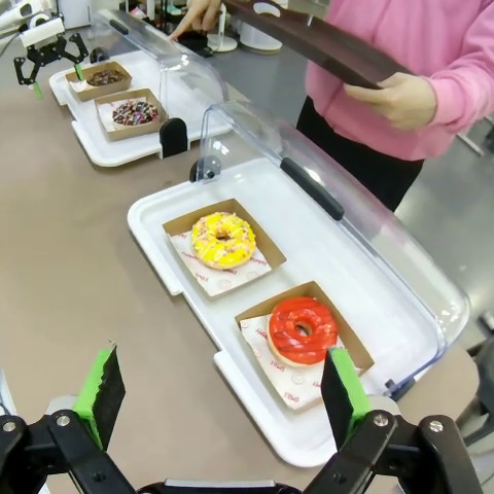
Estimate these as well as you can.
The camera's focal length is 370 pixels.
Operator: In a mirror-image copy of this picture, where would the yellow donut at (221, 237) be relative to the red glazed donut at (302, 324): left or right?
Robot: Right
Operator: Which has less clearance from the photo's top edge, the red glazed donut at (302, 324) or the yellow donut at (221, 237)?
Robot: The yellow donut
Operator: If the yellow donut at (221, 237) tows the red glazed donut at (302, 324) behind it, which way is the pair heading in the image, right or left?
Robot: Left
